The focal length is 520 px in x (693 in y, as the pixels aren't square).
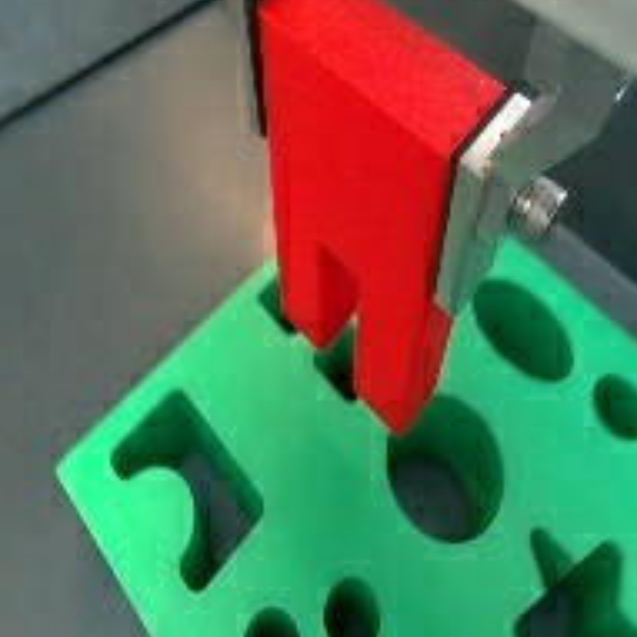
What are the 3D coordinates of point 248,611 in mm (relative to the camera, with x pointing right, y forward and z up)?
(-26, 201, -84)

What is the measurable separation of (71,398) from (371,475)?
0.174 meters

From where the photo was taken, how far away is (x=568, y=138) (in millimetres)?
91

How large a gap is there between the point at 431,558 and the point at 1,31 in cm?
40.3

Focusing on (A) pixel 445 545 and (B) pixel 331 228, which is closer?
(B) pixel 331 228

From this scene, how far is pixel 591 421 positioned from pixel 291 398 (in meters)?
0.140

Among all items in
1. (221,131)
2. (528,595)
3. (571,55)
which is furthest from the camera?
(221,131)

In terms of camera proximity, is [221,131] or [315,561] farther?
[221,131]

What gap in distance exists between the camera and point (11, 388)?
0.294 metres

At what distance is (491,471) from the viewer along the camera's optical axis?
24.1 cm

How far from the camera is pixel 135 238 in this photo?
0.344 meters

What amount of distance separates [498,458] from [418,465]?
2.13 inches

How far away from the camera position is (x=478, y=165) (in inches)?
4.09

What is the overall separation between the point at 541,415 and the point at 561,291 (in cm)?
6.1

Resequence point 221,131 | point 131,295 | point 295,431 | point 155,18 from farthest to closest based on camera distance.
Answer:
point 155,18, point 221,131, point 131,295, point 295,431

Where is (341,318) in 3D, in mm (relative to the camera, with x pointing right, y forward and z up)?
(9, 197, 0)

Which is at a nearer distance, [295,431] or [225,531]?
[295,431]

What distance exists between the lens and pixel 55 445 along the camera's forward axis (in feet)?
0.921

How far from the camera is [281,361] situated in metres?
0.250

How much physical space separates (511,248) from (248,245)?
165 millimetres

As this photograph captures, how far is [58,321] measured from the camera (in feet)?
1.031

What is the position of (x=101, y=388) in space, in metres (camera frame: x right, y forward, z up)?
(-0.122, 0.296, -0.029)

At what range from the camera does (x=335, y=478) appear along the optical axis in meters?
0.225
